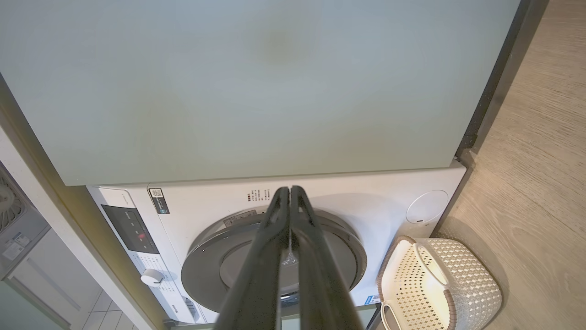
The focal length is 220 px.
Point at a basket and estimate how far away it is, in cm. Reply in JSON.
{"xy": [430, 303], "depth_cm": 63.1}
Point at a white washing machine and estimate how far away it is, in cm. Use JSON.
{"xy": [184, 223], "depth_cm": 46.1}
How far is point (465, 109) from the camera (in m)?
0.405
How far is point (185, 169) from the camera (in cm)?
39.4
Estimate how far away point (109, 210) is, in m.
0.436
